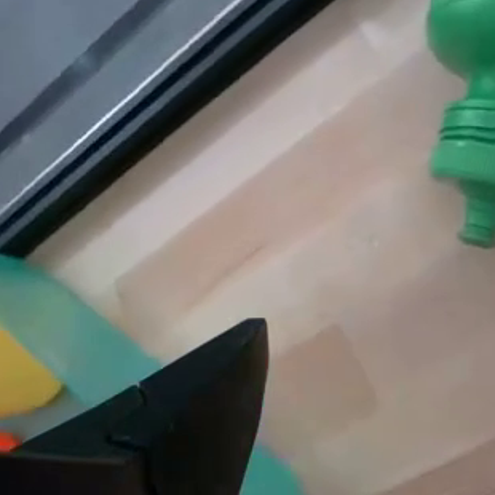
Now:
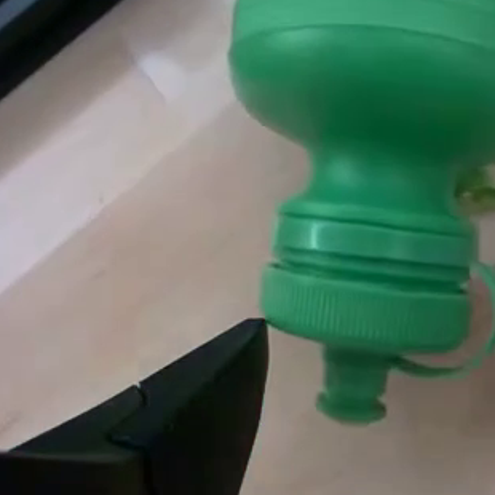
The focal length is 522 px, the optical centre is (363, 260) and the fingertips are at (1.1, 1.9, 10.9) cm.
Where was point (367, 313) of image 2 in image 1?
out of view
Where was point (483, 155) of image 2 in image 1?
out of view
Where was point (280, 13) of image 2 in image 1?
out of view
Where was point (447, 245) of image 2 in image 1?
out of view
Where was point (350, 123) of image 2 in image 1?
[494, 53]
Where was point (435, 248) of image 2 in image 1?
out of view
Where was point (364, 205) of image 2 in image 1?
out of view
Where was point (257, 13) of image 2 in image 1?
out of view
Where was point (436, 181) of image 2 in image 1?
out of view
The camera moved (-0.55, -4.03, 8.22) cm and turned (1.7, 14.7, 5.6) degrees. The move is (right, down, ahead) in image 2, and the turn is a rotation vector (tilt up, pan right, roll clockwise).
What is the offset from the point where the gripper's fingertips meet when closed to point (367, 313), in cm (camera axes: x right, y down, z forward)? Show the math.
Match in image 1: out of view, so can't triangulate
Depth by eye ≈ 9.9 cm
Right of the camera = (x - centre x) * depth / focal length = (367 - 363) * 9.9 / 522 = 0.1 cm
Down from the camera = (y - centre y) * depth / focal length = (313 - 260) * 9.9 / 522 = 1.0 cm
Offset = (right, down, depth) - fingertips = (0.1, 1.0, 9.9) - (1.1, 1.9, 10.9) = (-1.0, -0.9, -1.0) cm
Between the fingers? maybe
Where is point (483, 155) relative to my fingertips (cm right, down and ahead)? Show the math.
Match in image 1: out of view, so can't triangulate
Depth by eye ≈ 10.1 cm
Right of the camera = (x - centre x) * depth / focal length = (483 - 363) * 10.1 / 522 = 2.3 cm
Down from the camera = (y - centre y) * depth / focal length = (155 - 260) * 10.1 / 522 = -2.0 cm
Offset = (right, down, depth) - fingertips = (2.3, -2.0, 10.1) - (1.1, 1.9, 10.9) = (1.2, -3.9, -0.8) cm
Between the fingers? no
